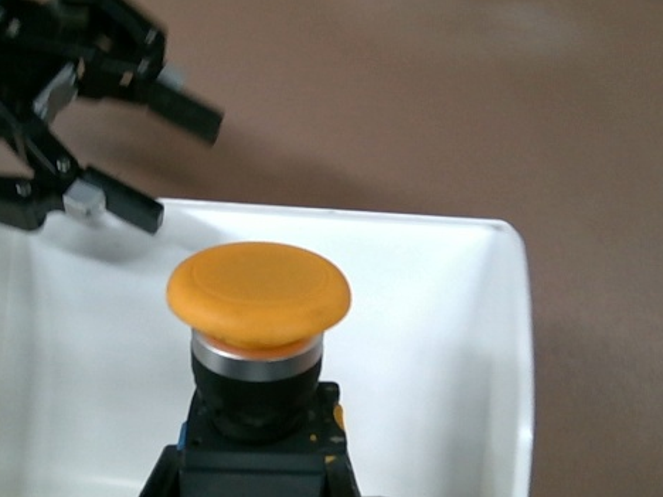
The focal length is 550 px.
What distance is the drawer floor at [456, 356] from the camera at? Use centimetres.
Answer:
Approx. 25.2cm
So how far away from us is the orange-yellow cap at [258, 296] in this picture? Use centimetres.
Answer:
Approx. 10.8cm
closest to cam between the spot at pixel [278, 240] and the spot at pixel [537, 272]?
Answer:
The spot at pixel [278, 240]
The spot at pixel [271, 231] is less than 20cm from camera, true?
Answer:
No
Estimate the distance between the camera and the spot at pixel [394, 156]. Use centimetres.
Answer:
Approx. 47.8cm
